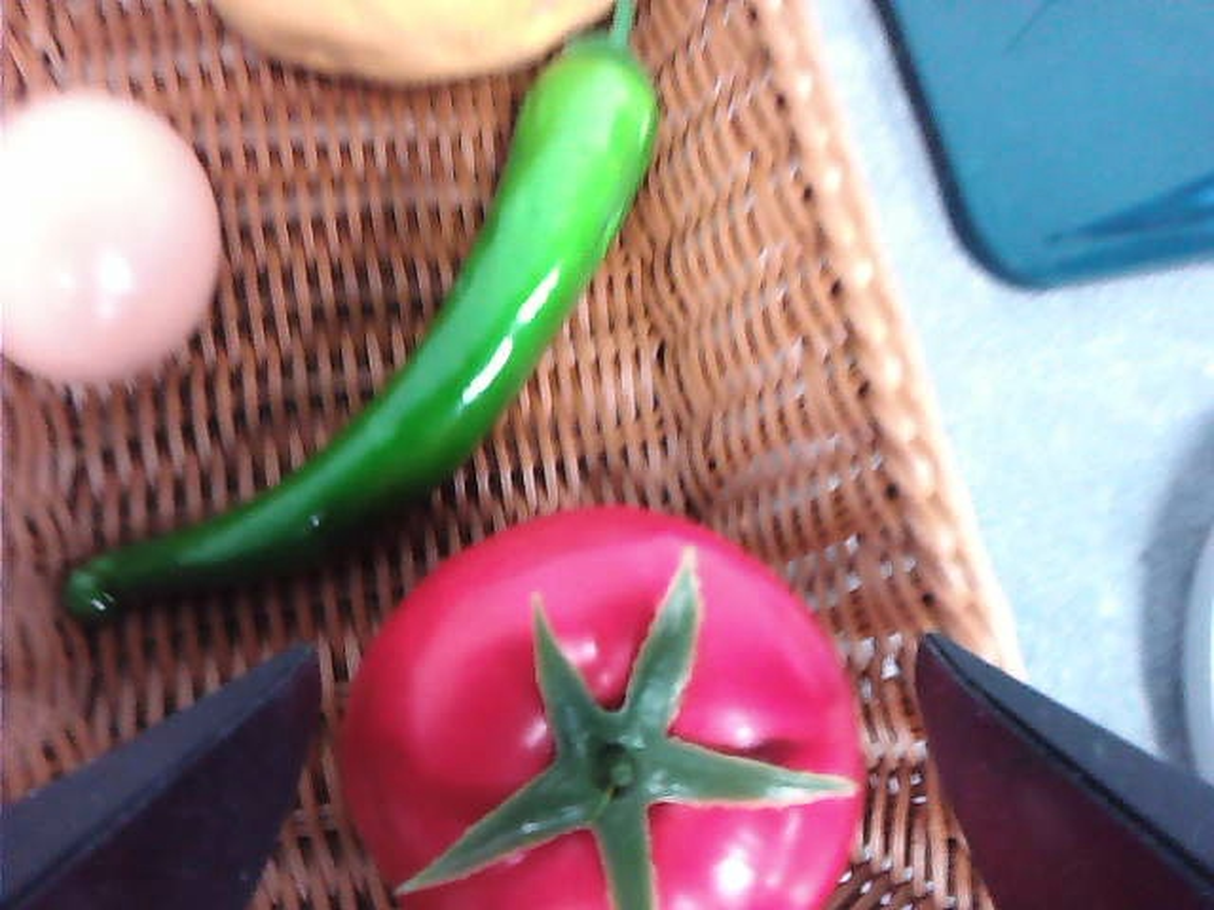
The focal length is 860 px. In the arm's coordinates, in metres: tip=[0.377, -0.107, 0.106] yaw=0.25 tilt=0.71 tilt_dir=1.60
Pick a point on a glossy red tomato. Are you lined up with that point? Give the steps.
Glossy red tomato: pixel (604, 728)
Spot straight below the gripper: (627, 662)
Error right in the image ≈ -0.003 m
Error up in the image ≈ -0.008 m
Image right, in the arm's axes = (cos(yaw), sin(yaw)) = (cos(0.25), sin(0.25)) = (0.969, 0.247)
Image up, in the arm's axes = (-sin(yaw), cos(yaw)) = (-0.247, 0.969)
Move = error right × image right + error up × image up = -0.003 × (0.969, 0.247) + (-0.008) × (-0.247, 0.969) = (-0.001, -0.008) m
Target = tip + move = (0.377, -0.107) + (-0.001, -0.008) = (0.376, -0.115) m
Distance to move = √((-0.001)² + (-0.008)²) = 0.008 m
Lined up (within 0.02 m)? 0.008 < 0.02, so yes
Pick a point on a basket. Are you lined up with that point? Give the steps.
Basket: pixel (797, 363)
Spot straight below the gripper: (627, 662)
Error right in the image ≈ 0.042 m
Error up in the image ≈ 0.065 m
Image right, in the arm's axes = (cos(yaw), sin(yaw)) = (cos(0.25), sin(0.25)) = (0.969, 0.247)
Image up, in the arm's axes = (-sin(yaw), cos(yaw)) = (-0.247, 0.969)
Move = error right × image right + error up × image up = 0.042 × (0.969, 0.247) + 0.065 × (-0.247, 0.969) = (0.025, 0.073) m
Target = tip + move = (0.377, -0.107) + (0.025, 0.073) = (0.402, -0.034) m
Distance to move = √(0.025² + 0.073²) = 0.077 m
Lined up (within 0.02 m)? 0.077 ≥ 0.02, so no
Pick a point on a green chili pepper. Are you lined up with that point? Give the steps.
Green chili pepper: pixel (439, 363)
Spot straight below the gripper: (627, 662)
Error right in the image ≈ -0.031 m
Error up in the image ≈ 0.064 m
Image right, in the arm's axes = (cos(yaw), sin(yaw)) = (cos(0.25), sin(0.25)) = (0.969, 0.247)
Image up, in the arm's axes = (-sin(yaw), cos(yaw)) = (-0.247, 0.969)
Move = error right × image right + error up × image up = -0.031 × (0.969, 0.247) + 0.064 × (-0.247, 0.969) = (-0.046, 0.054) m
Target = tip + move = (0.377, -0.107) + (-0.046, 0.054) = (0.331, -0.053) m
Distance to move = √((-0.046)² + 0.054²) = 0.071 m
Lined up (within 0.02 m)? 0.071 ≥ 0.02, so no
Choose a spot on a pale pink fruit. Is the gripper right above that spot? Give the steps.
Pale pink fruit: pixel (101, 236)
Spot straight below the gripper: (627, 662)
Error right in the image ≈ -0.092 m
Error up in the image ≈ 0.078 m
Image right, in the arm's axes = (cos(yaw), sin(yaw)) = (cos(0.25), sin(0.25)) = (0.969, 0.247)
Image up, in the arm's axes = (-sin(yaw), cos(yaw)) = (-0.247, 0.969)
Move = error right × image right + error up × image up = -0.092 × (0.969, 0.247) + 0.078 × (-0.247, 0.969) = (-0.108, 0.053) m
Target = tip + move = (0.377, -0.107) + (-0.108, 0.053) = (0.269, -0.054) m
Distance to move = √((-0.108)² + 0.053²) = 0.120 m
Lined up (within 0.02 m)? 0.120 ≥ 0.02, so no
